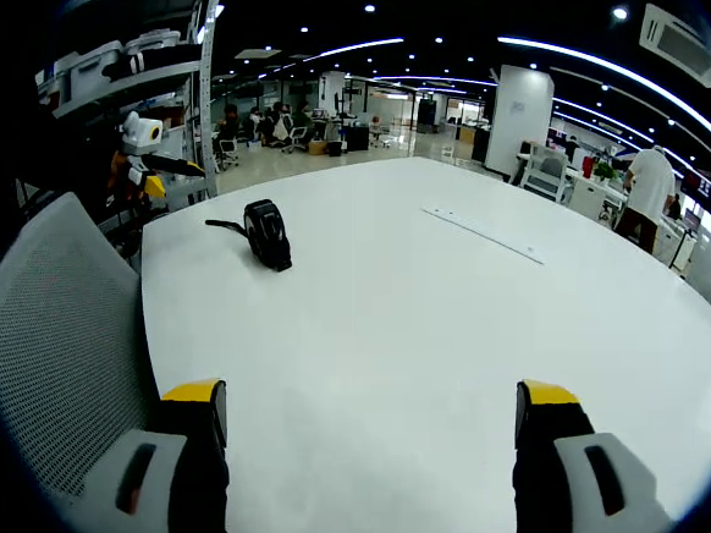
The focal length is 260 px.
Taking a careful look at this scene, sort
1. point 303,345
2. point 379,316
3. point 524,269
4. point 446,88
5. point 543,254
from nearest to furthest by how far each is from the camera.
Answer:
point 303,345, point 379,316, point 524,269, point 543,254, point 446,88

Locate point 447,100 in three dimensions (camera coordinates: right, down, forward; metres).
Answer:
(2.254, -4.085, 5.158)

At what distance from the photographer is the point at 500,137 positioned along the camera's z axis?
425.9cm

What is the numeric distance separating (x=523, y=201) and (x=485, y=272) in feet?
1.86

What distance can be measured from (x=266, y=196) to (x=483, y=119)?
19.785 ft

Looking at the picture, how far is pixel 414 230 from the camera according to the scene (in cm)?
49.0

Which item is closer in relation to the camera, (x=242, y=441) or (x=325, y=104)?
(x=242, y=441)

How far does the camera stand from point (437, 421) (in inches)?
7.51

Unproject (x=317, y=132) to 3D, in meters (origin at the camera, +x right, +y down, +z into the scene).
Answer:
(-0.780, -2.670, 4.659)

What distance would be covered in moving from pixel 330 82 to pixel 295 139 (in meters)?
2.17

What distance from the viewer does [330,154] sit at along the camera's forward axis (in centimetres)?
443.4

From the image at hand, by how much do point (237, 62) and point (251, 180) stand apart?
3.94 m

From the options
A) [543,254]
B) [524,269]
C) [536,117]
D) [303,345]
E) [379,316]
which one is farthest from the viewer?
[536,117]

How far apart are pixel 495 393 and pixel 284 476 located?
0.21m

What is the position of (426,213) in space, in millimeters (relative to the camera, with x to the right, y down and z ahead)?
(163, -122, 569)

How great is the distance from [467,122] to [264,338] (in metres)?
6.60

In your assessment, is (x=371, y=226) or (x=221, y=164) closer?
(x=371, y=226)

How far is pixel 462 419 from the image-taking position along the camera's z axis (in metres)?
0.19

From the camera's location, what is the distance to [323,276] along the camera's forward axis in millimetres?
361

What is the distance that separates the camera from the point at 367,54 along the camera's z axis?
473.9cm

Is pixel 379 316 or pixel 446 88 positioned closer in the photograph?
pixel 379 316

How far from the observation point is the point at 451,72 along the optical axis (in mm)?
4786

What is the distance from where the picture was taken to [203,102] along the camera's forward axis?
80.6cm
